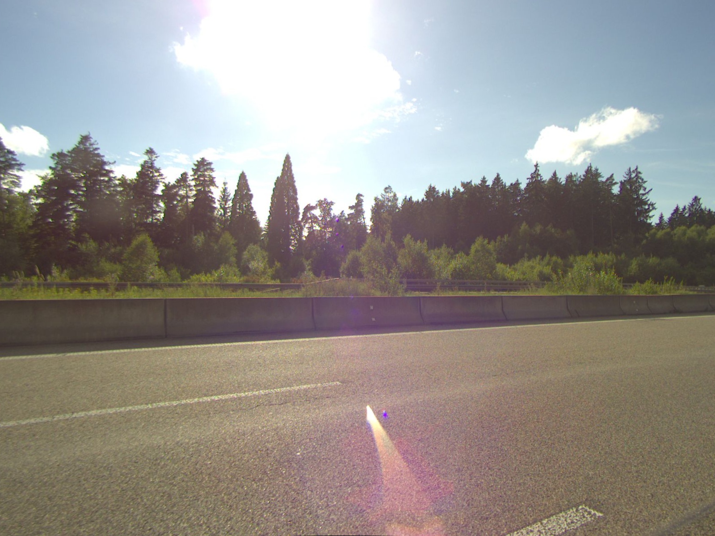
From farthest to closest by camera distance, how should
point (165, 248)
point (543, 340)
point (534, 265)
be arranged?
point (534, 265)
point (165, 248)
point (543, 340)

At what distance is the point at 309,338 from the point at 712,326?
12.9m

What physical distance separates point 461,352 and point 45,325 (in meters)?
7.87

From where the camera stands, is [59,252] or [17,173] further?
[17,173]

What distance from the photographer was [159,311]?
30.6 feet

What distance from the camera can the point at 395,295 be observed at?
12652mm

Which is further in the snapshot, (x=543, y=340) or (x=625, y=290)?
(x=625, y=290)

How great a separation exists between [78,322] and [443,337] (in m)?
7.64

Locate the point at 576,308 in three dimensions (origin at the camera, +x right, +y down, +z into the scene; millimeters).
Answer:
(8357, 1490, 16996)

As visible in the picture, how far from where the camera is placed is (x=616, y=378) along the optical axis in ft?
21.4

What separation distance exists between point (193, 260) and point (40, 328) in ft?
199

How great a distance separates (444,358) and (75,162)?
7038 centimetres

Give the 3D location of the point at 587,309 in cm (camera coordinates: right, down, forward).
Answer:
(892, 154, 1724)

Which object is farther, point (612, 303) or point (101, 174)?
point (101, 174)

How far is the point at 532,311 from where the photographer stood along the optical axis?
51.1 feet

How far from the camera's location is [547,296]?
16.2 metres

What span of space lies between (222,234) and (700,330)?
2608 inches

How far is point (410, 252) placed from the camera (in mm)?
42821

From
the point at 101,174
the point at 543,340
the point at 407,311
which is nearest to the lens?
the point at 543,340

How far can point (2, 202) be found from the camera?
212 feet

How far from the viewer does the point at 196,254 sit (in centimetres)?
6544

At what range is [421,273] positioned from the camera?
42.9 meters

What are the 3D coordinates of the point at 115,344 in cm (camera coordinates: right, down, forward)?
(-451, 137, 809)
